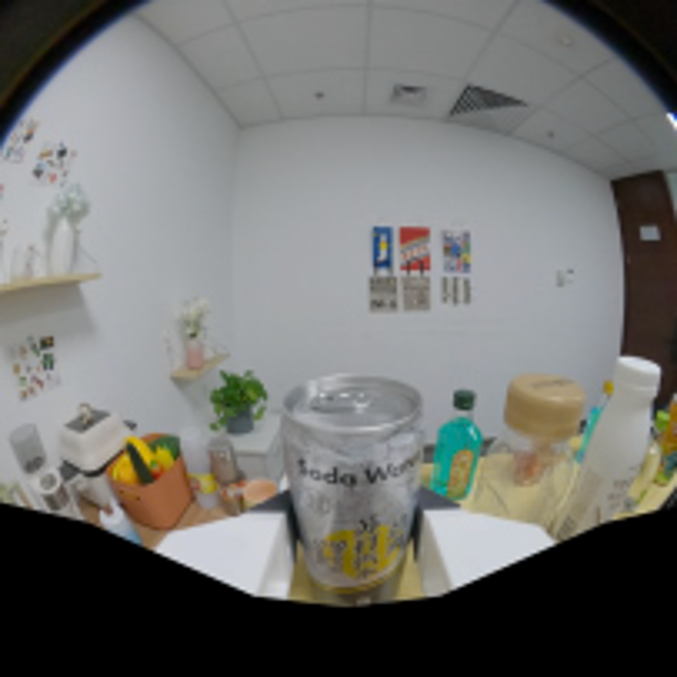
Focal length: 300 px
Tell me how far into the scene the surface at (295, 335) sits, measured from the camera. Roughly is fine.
Around 196 cm
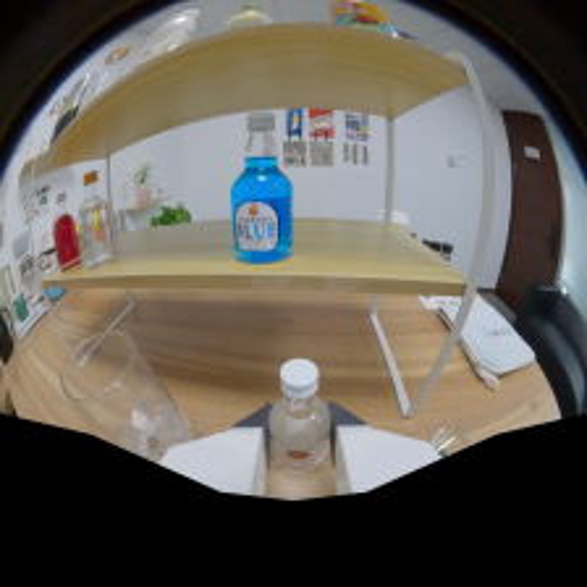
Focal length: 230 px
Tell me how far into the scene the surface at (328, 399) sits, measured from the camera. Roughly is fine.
Around 23 cm
